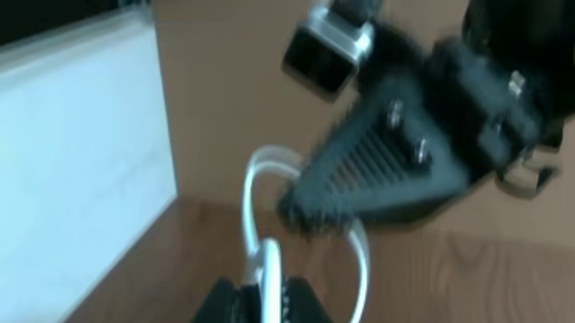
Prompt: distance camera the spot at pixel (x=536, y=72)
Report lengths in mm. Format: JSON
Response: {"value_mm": 275}

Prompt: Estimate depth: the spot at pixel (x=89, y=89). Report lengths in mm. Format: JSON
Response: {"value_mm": 721}

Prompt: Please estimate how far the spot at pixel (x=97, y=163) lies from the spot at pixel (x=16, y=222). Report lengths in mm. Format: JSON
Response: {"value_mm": 172}

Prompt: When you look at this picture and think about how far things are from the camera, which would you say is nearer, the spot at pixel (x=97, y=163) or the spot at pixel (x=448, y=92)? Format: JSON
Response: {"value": "spot at pixel (x=448, y=92)"}

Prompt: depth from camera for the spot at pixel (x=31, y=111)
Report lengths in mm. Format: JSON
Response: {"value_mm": 613}

